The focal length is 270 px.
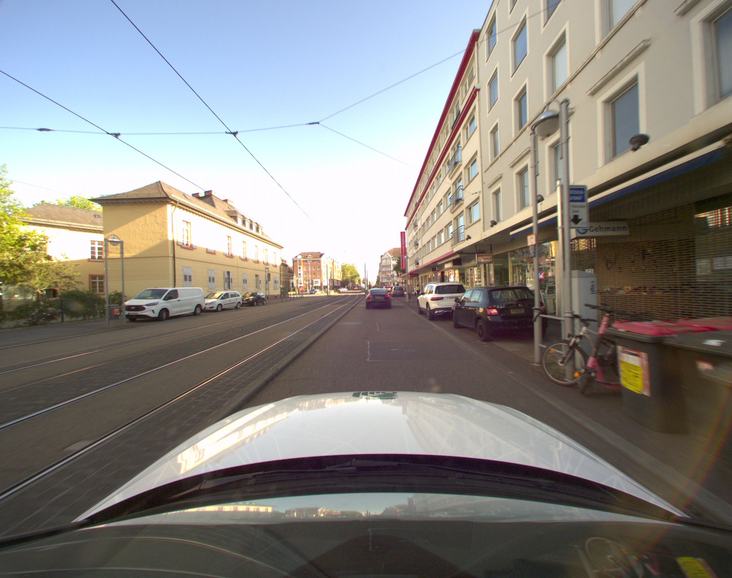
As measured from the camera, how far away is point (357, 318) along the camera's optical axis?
13.4 metres

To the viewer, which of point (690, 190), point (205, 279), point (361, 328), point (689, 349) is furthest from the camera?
point (205, 279)

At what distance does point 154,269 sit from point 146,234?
286cm

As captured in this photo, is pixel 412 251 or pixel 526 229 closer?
pixel 526 229

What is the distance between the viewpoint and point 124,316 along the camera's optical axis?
553 inches

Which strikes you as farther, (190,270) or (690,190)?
(190,270)

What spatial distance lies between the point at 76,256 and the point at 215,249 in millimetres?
16280

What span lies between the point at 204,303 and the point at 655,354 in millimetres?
22725

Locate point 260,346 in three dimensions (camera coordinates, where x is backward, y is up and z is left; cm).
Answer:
(-692, -147, 280)

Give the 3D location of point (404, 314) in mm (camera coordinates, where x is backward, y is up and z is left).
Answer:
(-14884, -1459, -1806)

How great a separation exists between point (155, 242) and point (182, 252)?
6.58 ft

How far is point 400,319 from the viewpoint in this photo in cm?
1278

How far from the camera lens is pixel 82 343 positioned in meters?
9.17

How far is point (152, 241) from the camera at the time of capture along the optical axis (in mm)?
22023

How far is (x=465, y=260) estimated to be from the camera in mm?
19199

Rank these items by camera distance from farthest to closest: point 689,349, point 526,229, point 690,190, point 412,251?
point 412,251
point 526,229
point 690,190
point 689,349

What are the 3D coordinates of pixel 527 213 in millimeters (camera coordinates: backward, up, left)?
(-8256, 2192, -4714)

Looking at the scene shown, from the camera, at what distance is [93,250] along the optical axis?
34749mm

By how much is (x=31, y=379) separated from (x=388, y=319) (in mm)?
10269

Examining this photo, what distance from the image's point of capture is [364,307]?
2039 centimetres

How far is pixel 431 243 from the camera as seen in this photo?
103ft

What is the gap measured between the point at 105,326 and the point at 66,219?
27.8m

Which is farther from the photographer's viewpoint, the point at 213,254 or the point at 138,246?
the point at 213,254
